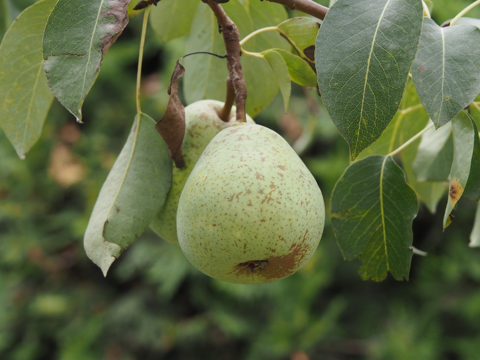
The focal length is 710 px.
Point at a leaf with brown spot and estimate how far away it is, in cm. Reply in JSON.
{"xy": [374, 217], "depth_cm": 37.4}
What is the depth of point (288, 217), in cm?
31.5
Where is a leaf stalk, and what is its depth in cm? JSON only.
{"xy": [141, 59], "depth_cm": 37.4}
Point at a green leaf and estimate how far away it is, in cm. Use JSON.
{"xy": [129, 194], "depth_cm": 35.8}
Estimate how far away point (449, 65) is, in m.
0.31
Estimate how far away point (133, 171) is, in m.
0.37
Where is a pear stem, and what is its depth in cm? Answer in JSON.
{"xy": [228, 101], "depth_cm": 38.3}
